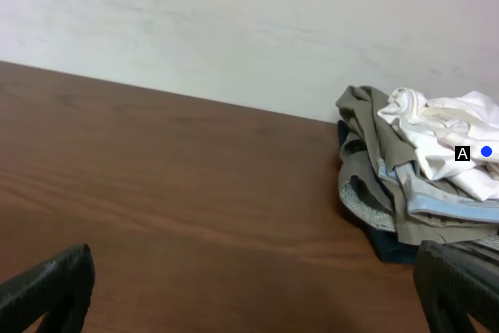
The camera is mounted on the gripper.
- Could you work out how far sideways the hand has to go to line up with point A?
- Just about 9.2 inches right.
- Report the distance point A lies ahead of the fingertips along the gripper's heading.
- Roughly 8.8 inches ahead of the tips.
